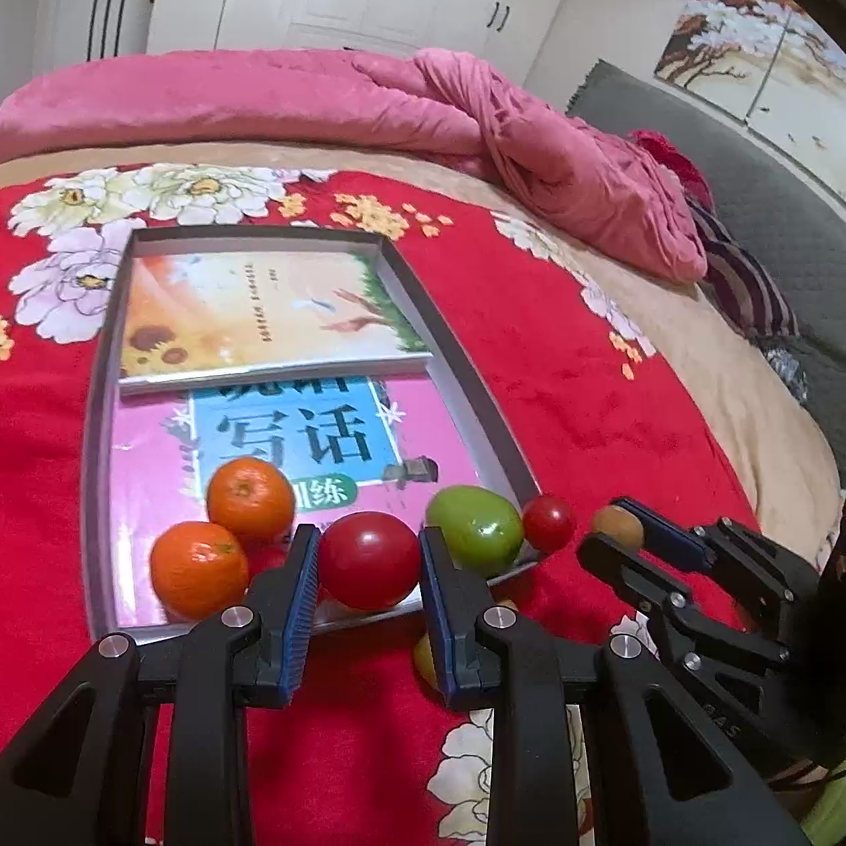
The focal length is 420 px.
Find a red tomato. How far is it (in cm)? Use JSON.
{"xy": [368, 554], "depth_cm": 10.6}
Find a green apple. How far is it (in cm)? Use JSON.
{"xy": [477, 521], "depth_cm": 18.5}
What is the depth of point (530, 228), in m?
0.515
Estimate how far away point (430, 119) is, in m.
0.597
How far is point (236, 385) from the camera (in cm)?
23.9
